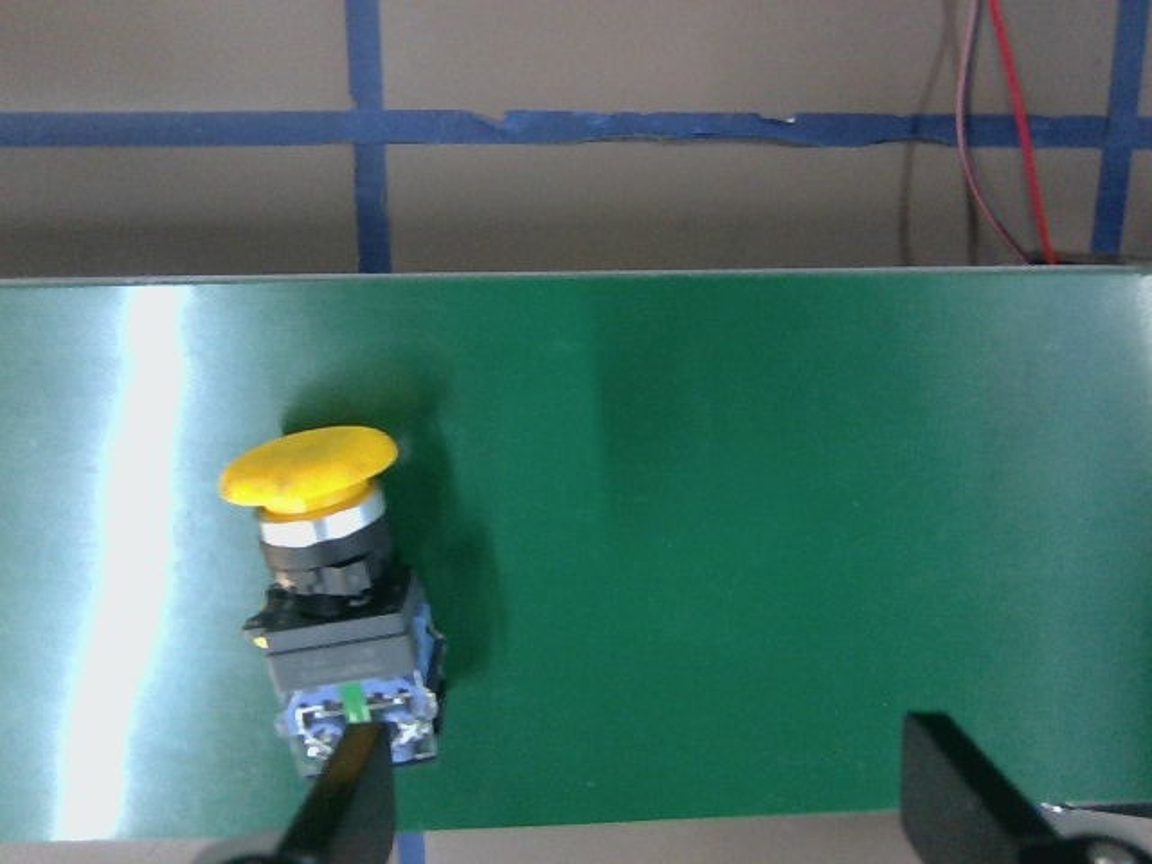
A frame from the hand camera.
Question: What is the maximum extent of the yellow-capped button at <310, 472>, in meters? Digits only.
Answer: 0.040

